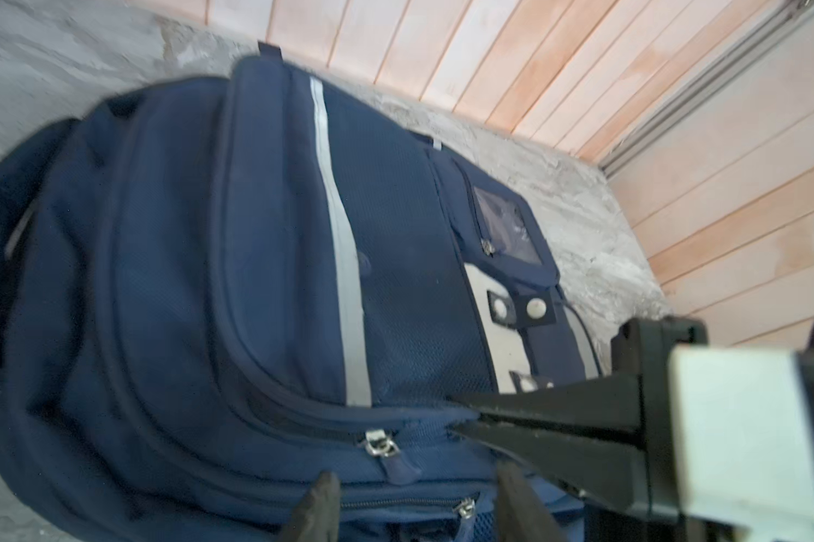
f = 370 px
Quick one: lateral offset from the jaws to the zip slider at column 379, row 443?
0.5 inches left
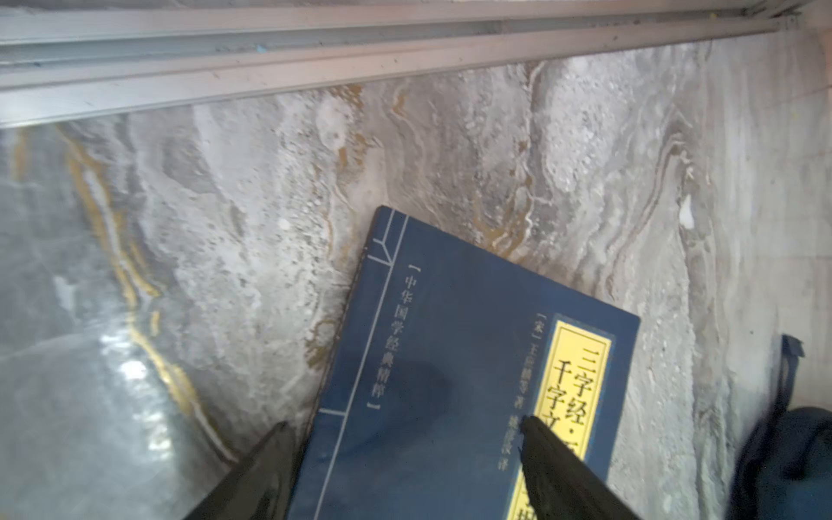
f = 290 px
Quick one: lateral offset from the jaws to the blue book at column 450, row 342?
0.7 inches right
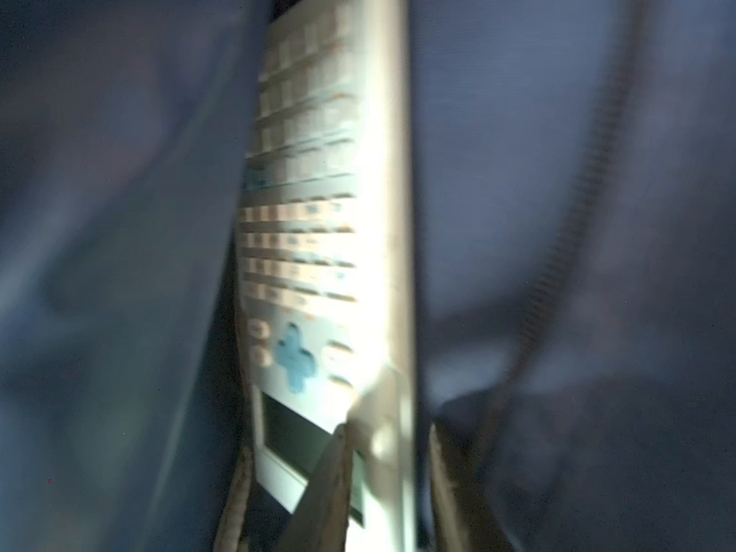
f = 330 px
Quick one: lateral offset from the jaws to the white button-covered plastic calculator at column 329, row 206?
0.7 inches left
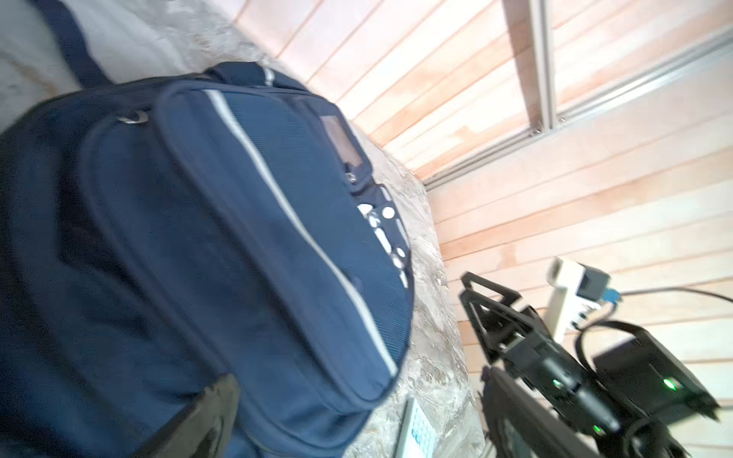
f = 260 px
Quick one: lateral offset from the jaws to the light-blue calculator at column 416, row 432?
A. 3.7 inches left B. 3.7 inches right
B
